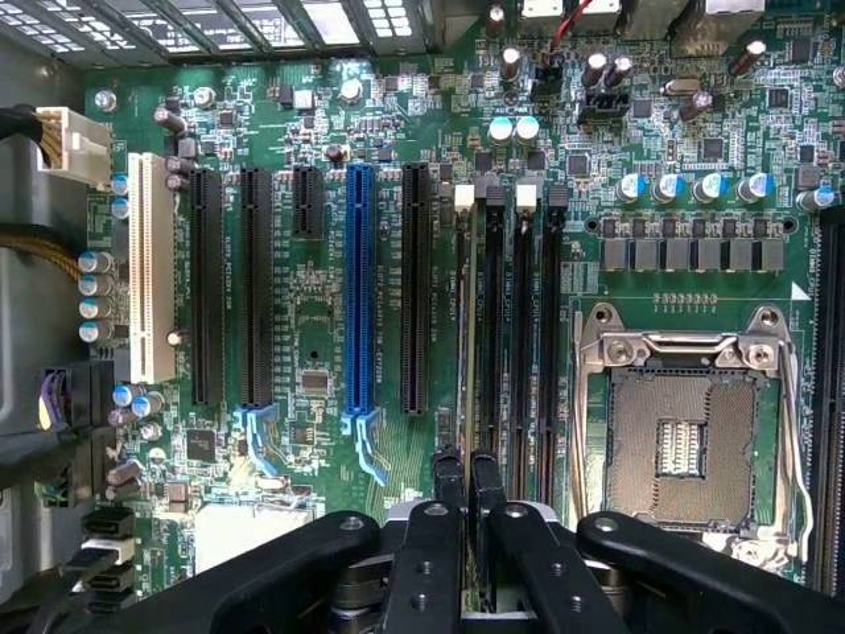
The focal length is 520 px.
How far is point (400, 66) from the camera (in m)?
0.192
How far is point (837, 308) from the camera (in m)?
0.175
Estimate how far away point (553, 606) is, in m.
0.073
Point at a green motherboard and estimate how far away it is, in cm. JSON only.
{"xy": [621, 346], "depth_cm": 18.3}
